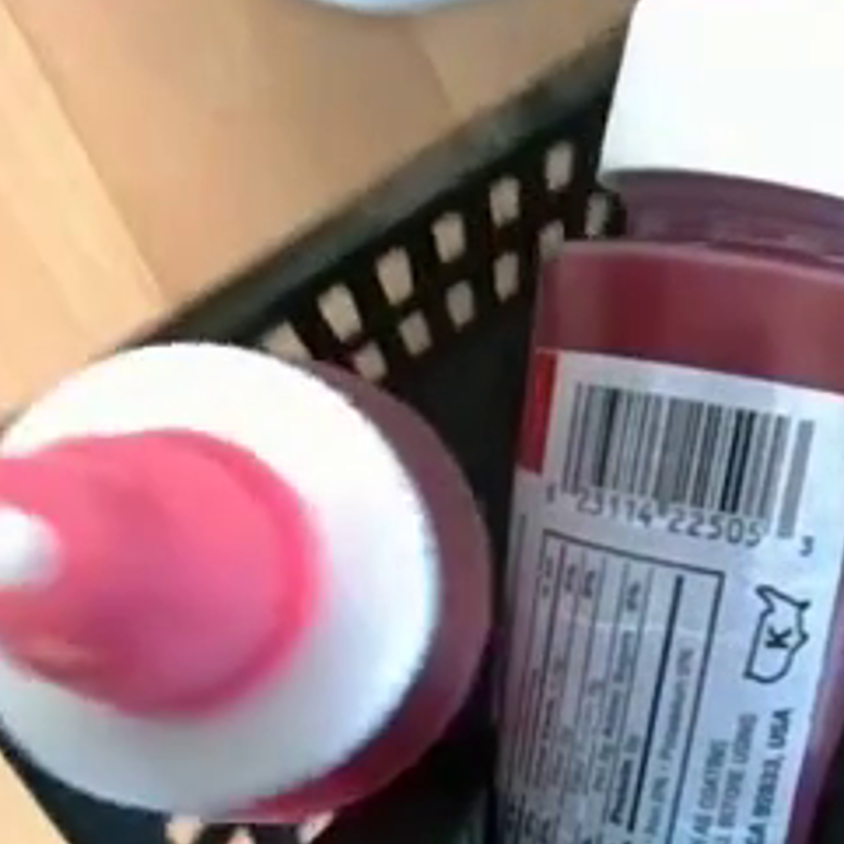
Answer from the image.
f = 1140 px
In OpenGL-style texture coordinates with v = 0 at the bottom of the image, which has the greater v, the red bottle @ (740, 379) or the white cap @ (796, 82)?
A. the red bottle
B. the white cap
B
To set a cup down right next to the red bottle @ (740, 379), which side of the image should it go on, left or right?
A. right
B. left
A
